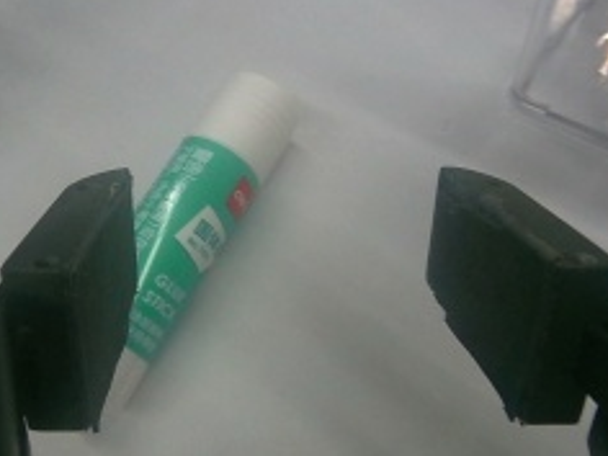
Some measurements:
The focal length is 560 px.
<question>Can you estimate how far the spot at (x=495, y=140) is from the spot at (x=593, y=271), in centimeters?</question>
<answer>about 10.4 cm</answer>
<question>Compute the norm of the vector from the spot at (x=68, y=253) to the spot at (x=65, y=39). Use centimeters.</question>
<answer>about 17.9 cm</answer>
<question>How far from the camera would you say the spot at (x=593, y=271) is, in centimeters?</question>
<answer>about 7.4 cm</answer>
<question>Next: the spot at (x=68, y=253) or the spot at (x=104, y=55), which is closer to the camera?</question>
<answer>the spot at (x=68, y=253)</answer>
<question>From this vantage point, how far off is the spot at (x=495, y=140), in centimeters?</question>
<answer>about 17.1 cm</answer>
<question>Is the spot at (x=181, y=395) less than 30 cm from the camera? (Y/N)</question>
<answer>Y</answer>
<question>In terms of depth, which comes first from the camera: the spot at (x=161, y=269) or the spot at (x=65, y=39)?</question>
<answer>the spot at (x=161, y=269)</answer>
<question>Taking depth into account, what's the distance between the spot at (x=104, y=55) and the spot at (x=181, y=395), in centimeters?</question>
<answer>about 13.7 cm</answer>
